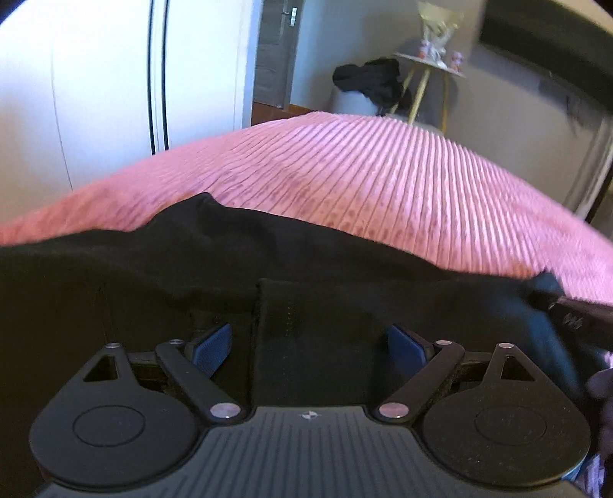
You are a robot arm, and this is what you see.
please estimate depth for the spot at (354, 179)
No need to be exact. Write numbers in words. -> thirty-one centimetres
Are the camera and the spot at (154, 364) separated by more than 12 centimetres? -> no
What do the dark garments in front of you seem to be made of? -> They seem to be made of soft, dark fabric.
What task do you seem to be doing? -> Handling or folding dark clothing on a bed.
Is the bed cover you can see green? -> No, the bed cover is pink.
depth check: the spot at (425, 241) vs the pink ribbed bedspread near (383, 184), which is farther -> the pink ribbed bedspread near (383, 184)
